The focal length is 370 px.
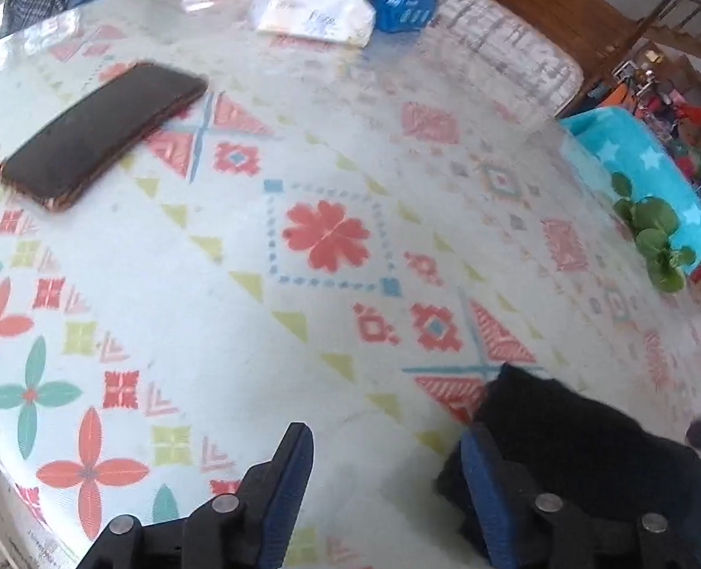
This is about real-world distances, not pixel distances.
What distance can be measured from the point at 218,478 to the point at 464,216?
253mm

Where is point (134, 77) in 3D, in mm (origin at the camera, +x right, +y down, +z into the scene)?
(-176, -173, 226)

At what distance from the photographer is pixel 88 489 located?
0.350 ft

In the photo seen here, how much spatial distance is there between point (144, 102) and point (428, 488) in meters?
0.31

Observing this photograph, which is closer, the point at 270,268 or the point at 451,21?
the point at 270,268

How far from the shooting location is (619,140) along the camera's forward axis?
0.64 metres

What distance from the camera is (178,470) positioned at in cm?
12.7

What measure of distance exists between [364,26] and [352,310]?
386 millimetres

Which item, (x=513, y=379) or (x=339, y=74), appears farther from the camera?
(x=339, y=74)

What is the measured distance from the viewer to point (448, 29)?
0.71 meters

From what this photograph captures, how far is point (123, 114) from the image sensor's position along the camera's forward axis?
0.20 m

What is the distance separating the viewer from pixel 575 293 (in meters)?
0.30

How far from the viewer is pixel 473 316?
0.760 ft

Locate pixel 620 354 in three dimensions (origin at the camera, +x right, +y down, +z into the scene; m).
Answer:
(0.265, 0.061, 0.288)

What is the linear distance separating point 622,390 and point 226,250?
34.2 centimetres

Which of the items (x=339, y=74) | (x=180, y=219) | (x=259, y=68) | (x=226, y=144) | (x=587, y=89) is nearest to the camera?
(x=180, y=219)

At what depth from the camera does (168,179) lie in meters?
0.20

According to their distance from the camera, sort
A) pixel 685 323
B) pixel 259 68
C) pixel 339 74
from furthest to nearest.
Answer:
pixel 685 323 → pixel 339 74 → pixel 259 68

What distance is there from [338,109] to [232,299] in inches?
8.32

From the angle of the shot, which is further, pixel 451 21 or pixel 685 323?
pixel 451 21

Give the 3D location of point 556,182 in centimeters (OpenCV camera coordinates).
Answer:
(26.5, -14.4, 42.0)

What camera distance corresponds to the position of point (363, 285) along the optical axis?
212 millimetres

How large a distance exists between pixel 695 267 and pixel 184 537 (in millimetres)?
1038
